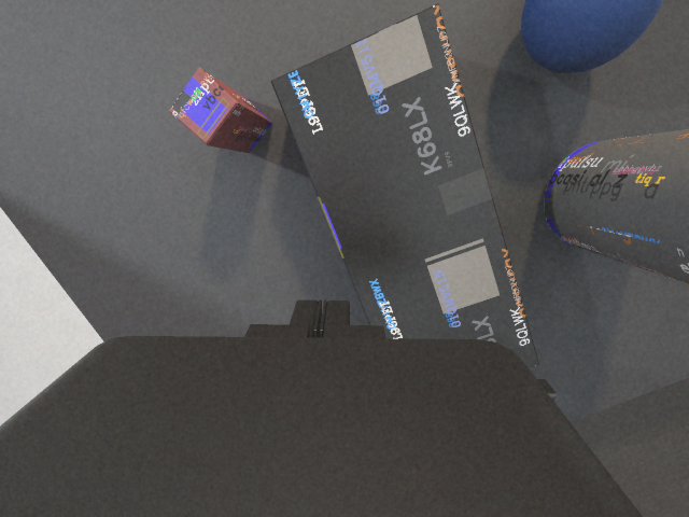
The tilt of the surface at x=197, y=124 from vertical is 90°.
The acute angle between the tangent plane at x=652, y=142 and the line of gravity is 1°.
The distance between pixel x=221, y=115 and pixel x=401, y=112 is 83 mm.
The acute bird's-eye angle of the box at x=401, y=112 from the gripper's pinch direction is 68°.
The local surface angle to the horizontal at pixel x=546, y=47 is 79°.
